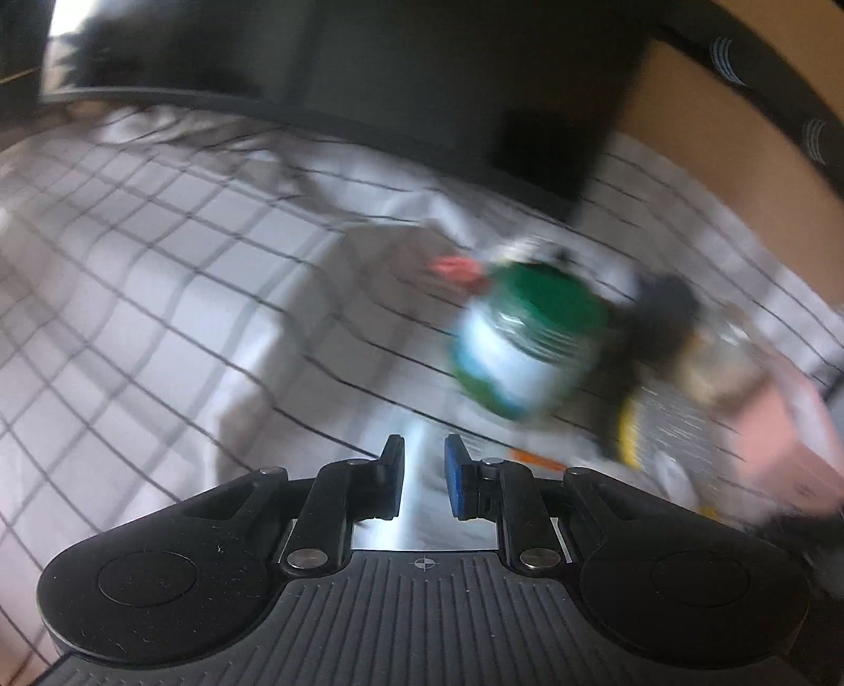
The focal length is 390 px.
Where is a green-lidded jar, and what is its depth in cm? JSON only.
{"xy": [526, 341], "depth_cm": 19.7}
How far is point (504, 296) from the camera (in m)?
0.204
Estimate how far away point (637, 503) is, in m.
0.073
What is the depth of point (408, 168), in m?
0.359
